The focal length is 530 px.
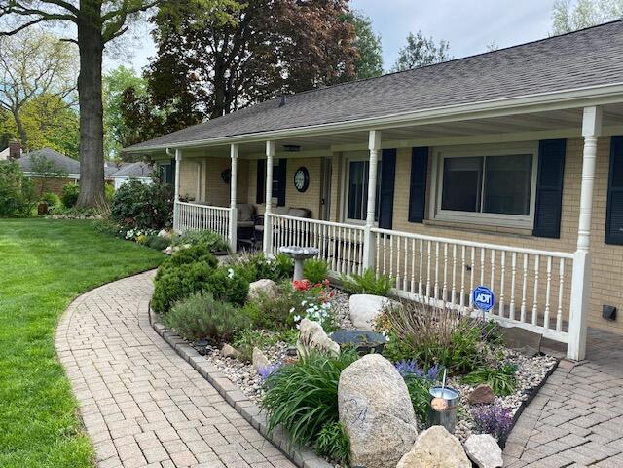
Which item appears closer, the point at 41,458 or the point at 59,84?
the point at 41,458

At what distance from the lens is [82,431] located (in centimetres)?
378

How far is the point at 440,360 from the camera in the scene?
477cm

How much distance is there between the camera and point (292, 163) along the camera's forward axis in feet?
44.2

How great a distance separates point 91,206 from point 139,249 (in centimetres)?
964

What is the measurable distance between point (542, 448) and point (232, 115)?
50.1 feet

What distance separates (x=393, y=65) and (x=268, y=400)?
38.9 meters

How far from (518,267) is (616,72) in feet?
9.65

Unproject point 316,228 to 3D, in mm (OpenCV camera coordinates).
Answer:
(104, -104, 10406)

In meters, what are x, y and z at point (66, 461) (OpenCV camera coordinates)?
(-1.52, 1.41, 3.32)

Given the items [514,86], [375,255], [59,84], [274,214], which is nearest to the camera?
[514,86]

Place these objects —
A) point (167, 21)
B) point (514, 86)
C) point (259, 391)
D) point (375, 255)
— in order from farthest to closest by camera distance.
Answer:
1. point (167, 21)
2. point (375, 255)
3. point (514, 86)
4. point (259, 391)

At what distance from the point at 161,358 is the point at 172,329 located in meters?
0.86

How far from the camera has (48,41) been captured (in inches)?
1740

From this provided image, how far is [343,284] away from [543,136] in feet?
11.2

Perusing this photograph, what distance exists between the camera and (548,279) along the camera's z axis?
5.39 m

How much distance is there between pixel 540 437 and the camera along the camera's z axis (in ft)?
12.1

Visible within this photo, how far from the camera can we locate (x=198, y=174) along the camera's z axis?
17219mm

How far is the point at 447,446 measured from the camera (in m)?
3.07

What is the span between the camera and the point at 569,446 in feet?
11.7

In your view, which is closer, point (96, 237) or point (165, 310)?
point (165, 310)

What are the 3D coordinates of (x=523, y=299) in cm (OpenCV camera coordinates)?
(214, 67, 541)

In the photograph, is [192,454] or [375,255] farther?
[375,255]
